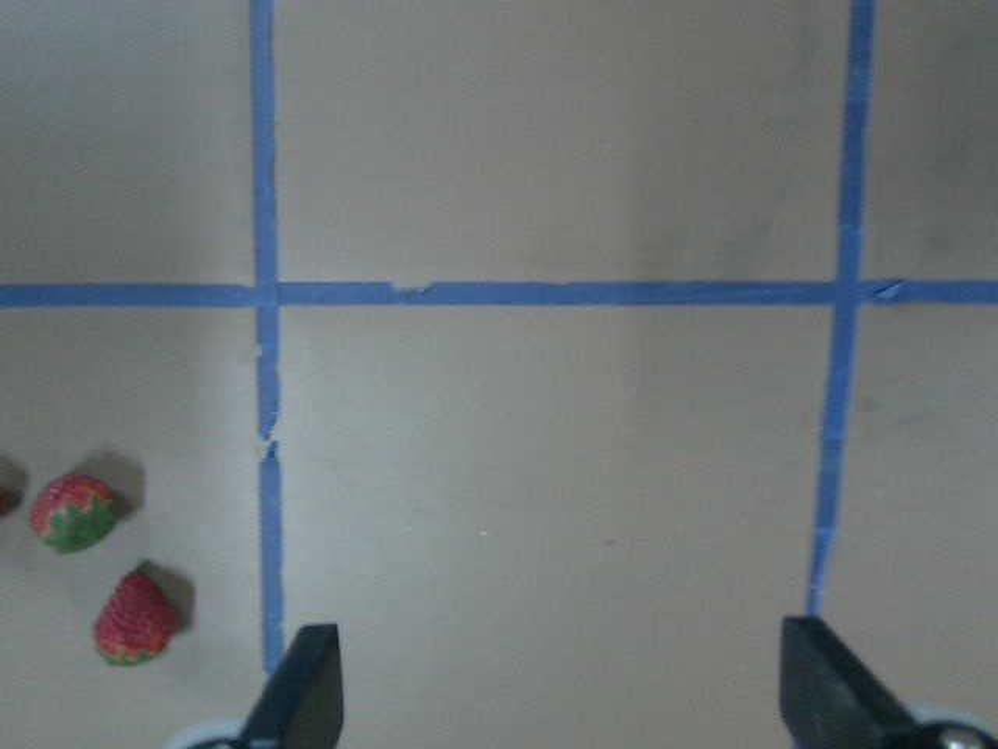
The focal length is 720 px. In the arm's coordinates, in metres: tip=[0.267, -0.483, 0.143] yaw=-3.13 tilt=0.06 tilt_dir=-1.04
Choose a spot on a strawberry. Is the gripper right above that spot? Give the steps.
Strawberry: at (74, 515)
Going straight down, the gripper lands at: (545, 490)
Gap right in the picture ≈ -0.194 m
Gap up in the picture ≈ -0.001 m
Picture right, in the arm's axes = (cos(yaw), sin(yaw)) = (cos(-3.13), sin(-3.13)) = (-1.000, -0.012)
Picture up, in the arm's axes = (-sin(yaw), cos(yaw)) = (0.012, -1.000)
Move = gap right * picture right + gap up * picture up = -0.194 * (-1.000, -0.012) + (-0.001) * (0.012, -1.000) = (0.194, 0.003) m
Goal = tip + move = (0.267, -0.483) + (0.194, 0.003) = (0.461, -0.480) m
Distance to move = sqrt(0.194^2 + 0.003^2) = 0.194 m
Lined up (within 0.02 m)? 0.194 >= 0.02, so no
